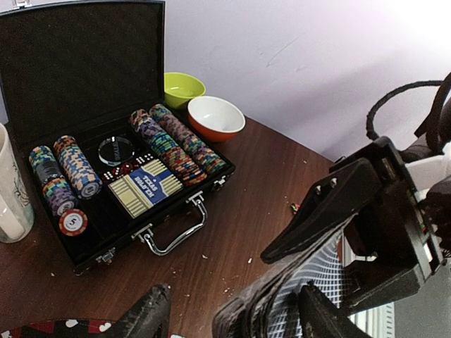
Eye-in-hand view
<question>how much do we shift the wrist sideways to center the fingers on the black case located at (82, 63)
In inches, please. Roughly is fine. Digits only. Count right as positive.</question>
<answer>-9</answer>
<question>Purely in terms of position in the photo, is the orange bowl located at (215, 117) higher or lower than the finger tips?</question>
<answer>higher</answer>
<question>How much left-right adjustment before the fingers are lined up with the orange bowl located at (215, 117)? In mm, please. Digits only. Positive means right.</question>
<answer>-44</answer>
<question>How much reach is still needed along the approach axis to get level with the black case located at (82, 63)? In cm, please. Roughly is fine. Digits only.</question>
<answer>27</answer>
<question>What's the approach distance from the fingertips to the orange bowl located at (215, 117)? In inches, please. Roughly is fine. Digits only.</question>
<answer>17</answer>
